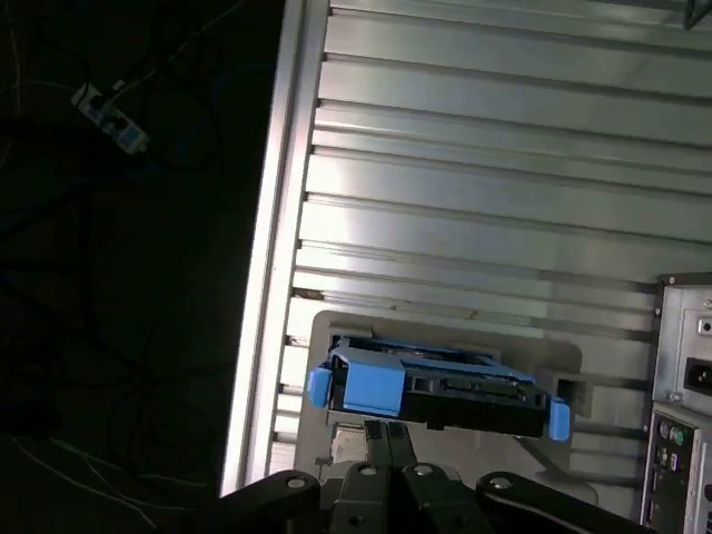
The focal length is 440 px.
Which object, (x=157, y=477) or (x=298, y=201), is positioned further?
(x=157, y=477)

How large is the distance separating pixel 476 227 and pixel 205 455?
1.092m

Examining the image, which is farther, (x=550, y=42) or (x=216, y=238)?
(x=216, y=238)

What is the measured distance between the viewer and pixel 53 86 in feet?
3.983

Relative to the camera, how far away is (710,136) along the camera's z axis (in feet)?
1.178

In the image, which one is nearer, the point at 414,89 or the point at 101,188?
the point at 414,89

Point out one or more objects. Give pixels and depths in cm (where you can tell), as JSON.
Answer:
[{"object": "ribbed metal counter", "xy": [467, 200], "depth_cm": 36.3}, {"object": "grey plate", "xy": [333, 330]}, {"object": "computer case", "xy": [680, 446], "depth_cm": 31.0}]

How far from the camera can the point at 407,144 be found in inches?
14.40

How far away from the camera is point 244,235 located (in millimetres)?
1201

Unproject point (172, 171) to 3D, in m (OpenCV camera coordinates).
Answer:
(-0.501, -0.286, 1.214)

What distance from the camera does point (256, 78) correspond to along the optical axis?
48.31 inches

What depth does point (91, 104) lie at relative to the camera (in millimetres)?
1207

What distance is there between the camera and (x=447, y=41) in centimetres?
36.8

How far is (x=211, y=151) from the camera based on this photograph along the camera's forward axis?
1.217m

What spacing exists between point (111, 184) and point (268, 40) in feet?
1.950

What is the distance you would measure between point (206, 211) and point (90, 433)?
2.242 feet

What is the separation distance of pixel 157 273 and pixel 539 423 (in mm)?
1178

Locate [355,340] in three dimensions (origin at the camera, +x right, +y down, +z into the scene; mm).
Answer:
(1, 46, 313)
